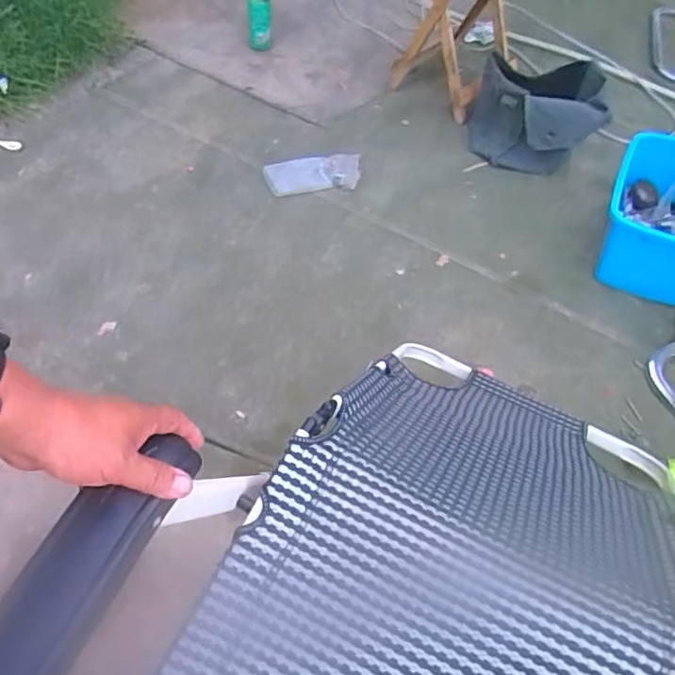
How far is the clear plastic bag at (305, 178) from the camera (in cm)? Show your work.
Edges: (264, 180), (359, 170)
True size ~ 25.9 cm
Size in pixels = sqrt((359 - 264)**2 + (180 - 170)**2) = 96 px
Focal length ~ 590 px
Distance = focal length * true size / size in pixels = 590 * 25.9 / 96 = 159.2 cm
